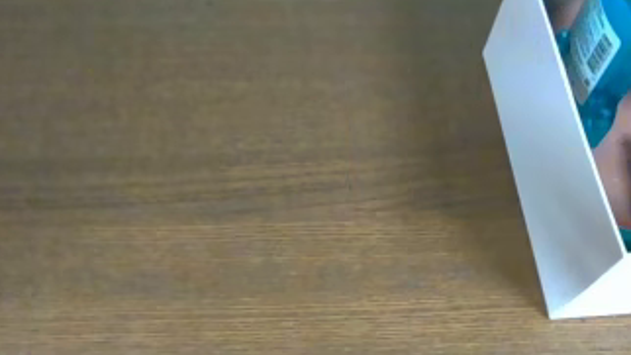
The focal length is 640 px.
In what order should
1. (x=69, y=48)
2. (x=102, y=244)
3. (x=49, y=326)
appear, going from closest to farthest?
1. (x=49, y=326)
2. (x=102, y=244)
3. (x=69, y=48)

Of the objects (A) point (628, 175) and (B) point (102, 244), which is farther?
(A) point (628, 175)

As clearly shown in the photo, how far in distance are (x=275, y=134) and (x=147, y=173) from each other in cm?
8.1

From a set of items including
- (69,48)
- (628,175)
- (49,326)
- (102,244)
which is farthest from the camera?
(69,48)

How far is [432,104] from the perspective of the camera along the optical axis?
0.42 m

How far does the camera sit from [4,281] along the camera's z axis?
1.159ft

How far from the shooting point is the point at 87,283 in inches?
13.92

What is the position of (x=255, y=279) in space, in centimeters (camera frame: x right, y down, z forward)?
(-3.3, 5.7, 35.7)

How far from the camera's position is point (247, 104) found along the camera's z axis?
16.28 inches

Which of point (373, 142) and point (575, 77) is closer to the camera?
point (575, 77)

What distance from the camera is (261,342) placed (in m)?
0.34

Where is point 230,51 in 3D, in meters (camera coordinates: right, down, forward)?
(-0.057, -0.085, 0.434)

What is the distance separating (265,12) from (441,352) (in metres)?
0.26

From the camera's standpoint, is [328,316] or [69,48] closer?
[328,316]

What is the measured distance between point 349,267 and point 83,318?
14.6cm

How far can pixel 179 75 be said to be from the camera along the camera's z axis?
1.391 feet

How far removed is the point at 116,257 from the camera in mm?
361

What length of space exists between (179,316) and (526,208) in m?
0.21

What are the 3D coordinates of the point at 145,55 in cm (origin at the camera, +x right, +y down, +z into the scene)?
(-11.3, -8.1, 43.1)

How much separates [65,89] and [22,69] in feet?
0.11

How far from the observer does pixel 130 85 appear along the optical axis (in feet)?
1.38

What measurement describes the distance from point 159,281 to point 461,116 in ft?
0.70

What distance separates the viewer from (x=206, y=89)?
1.375ft
